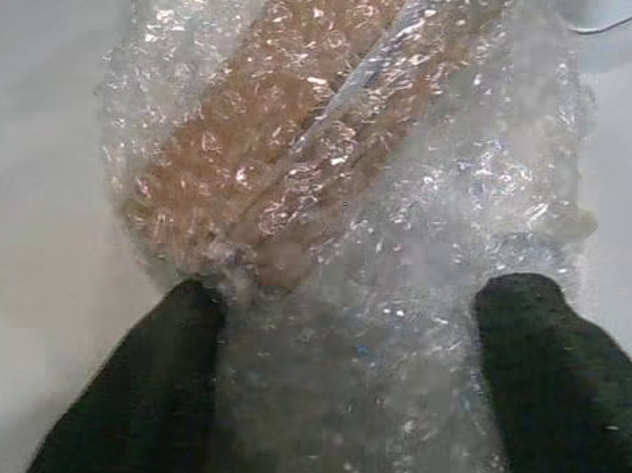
1. Camera-to-point (244, 257) range? A rough figure will do. Spell it out.
Eight centimetres.
2. nearer the camera? point (75, 424) or point (190, 277)
Point (75, 424).
3. So how far is point (172, 32) from point (316, 300)? A rough figure will do. Spell it out.
Six centimetres.
4. What's the depth to point (544, 237)? A rough figure will do. Spell it out.
Ten centimetres.
5. closest to cam between point (158, 413) and point (172, 32)?
Point (158, 413).
6. What distance is point (316, 300) from the camera at? A rough figure will do. Spell it out.
Eight centimetres.
